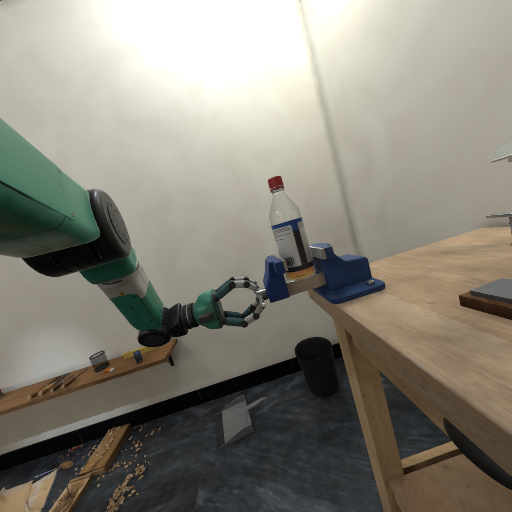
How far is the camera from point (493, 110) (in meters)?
0.580

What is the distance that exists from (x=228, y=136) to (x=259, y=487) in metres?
1.862

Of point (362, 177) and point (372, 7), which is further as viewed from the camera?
point (362, 177)

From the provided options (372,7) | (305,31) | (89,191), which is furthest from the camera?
(305,31)

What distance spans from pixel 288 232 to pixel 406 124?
823 millimetres

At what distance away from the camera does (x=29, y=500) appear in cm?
115.3

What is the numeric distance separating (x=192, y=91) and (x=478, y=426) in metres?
1.736

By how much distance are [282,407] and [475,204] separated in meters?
1.374

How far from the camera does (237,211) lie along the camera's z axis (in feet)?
4.560

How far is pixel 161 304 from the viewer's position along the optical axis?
47.6 centimetres

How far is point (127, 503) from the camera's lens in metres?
0.998

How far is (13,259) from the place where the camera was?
1.312 metres

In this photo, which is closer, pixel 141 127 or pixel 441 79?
pixel 441 79

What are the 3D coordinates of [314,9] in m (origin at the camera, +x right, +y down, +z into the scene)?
(0.336, -1.416, 1.181)

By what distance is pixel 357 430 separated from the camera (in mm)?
1017

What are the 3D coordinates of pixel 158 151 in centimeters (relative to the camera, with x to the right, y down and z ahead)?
(-62.4, -66.9, 131.6)

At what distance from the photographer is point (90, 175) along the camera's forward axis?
1.299 m

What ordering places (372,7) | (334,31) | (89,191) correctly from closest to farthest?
(89,191), (372,7), (334,31)

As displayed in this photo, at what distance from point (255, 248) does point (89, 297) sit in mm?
1156

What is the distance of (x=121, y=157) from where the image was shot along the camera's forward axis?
130.2cm

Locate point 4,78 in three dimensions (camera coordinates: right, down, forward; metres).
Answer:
(-1.484, -1.047, 1.212)

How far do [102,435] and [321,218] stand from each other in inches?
85.78

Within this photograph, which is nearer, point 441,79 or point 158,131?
point 441,79
